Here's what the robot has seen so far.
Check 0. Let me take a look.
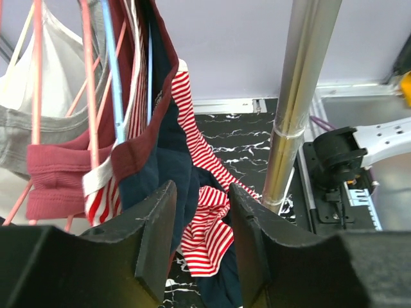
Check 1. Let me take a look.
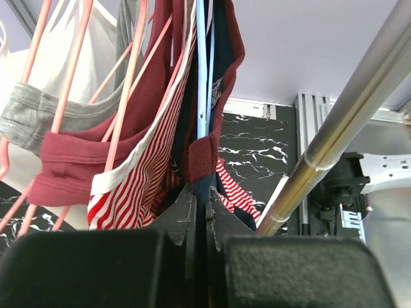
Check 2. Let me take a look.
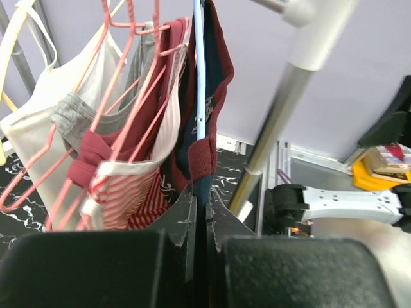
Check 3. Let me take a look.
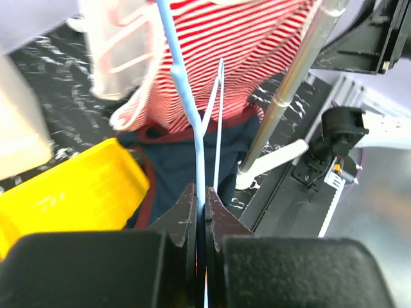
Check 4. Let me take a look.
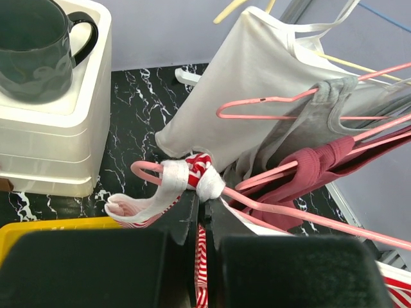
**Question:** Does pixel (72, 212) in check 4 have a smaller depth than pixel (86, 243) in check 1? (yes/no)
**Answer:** No.

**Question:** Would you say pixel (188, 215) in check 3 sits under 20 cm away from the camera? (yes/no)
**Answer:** Yes.

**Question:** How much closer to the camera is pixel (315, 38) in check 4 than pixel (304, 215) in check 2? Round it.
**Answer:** 22 cm.

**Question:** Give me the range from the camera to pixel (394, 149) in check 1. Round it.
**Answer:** 64 cm.

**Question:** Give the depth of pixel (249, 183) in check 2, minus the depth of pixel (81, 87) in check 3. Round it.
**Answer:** -32 cm.

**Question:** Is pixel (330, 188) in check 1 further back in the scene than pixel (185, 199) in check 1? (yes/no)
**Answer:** Yes.

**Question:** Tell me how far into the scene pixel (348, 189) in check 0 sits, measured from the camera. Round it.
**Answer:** 55 cm.

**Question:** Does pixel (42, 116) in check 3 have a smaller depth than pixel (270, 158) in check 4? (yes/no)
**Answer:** No.

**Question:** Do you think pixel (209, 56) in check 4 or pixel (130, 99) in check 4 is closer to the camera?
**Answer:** Pixel (130, 99) in check 4.

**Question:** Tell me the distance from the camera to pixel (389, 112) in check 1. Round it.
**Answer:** 70 cm.

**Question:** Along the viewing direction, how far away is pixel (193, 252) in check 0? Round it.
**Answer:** 44 cm.

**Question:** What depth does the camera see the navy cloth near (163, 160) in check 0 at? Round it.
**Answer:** 33 cm.

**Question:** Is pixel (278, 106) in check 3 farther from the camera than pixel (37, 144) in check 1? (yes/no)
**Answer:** Yes.

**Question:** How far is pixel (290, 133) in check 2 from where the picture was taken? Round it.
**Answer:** 84 cm.

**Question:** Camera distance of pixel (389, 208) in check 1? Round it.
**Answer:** 56 cm.

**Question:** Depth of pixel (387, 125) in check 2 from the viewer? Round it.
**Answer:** 36 cm.

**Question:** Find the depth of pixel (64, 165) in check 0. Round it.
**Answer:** 19 cm.

